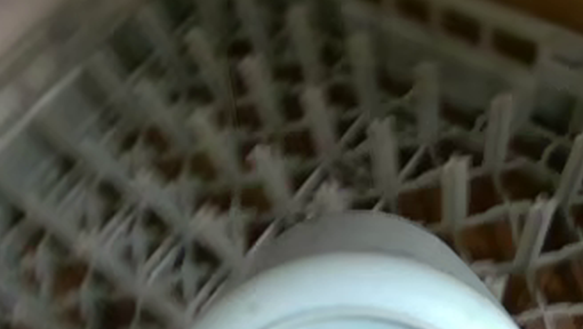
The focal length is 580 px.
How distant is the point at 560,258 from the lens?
0.354m

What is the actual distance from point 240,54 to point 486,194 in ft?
0.808

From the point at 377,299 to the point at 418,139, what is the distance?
36.6 cm

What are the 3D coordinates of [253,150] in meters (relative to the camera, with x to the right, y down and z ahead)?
(-0.029, -0.010, 0.460)

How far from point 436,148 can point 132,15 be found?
10.78 inches

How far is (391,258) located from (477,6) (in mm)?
344

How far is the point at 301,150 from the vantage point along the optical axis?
1.480 ft

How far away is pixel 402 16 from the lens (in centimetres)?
42.9

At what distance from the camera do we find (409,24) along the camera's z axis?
0.427 meters

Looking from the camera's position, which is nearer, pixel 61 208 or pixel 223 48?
pixel 61 208

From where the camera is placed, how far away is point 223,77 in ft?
1.649

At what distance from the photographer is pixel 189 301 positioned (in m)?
0.400

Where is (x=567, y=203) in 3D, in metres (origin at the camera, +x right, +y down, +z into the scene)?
(0.183, 0.026, 0.367)

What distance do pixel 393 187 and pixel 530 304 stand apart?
0.122 m

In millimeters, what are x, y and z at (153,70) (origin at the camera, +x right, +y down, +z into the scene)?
(-117, -80, 518)

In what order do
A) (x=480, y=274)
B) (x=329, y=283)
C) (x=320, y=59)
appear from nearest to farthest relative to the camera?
(x=329, y=283), (x=480, y=274), (x=320, y=59)

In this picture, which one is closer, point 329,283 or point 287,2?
point 329,283

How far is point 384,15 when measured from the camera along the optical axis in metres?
0.438

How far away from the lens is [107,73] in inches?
19.62

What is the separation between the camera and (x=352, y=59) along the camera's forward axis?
1.468ft

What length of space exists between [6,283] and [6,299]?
0.012m

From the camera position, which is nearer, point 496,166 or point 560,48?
point 560,48

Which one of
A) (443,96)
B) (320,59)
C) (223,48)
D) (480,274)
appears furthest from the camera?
(223,48)
